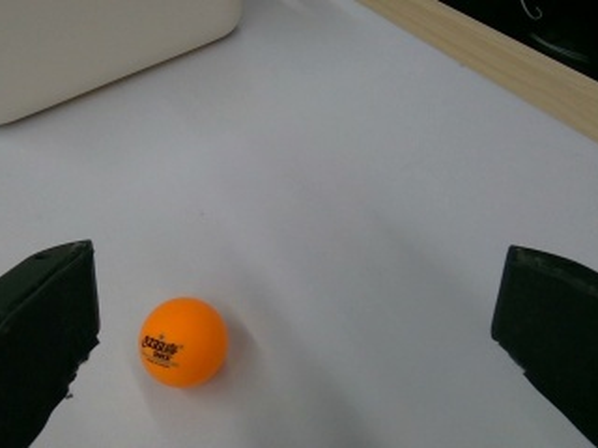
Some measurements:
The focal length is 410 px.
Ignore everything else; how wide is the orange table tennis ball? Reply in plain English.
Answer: Best guess: 3.8 centimetres.
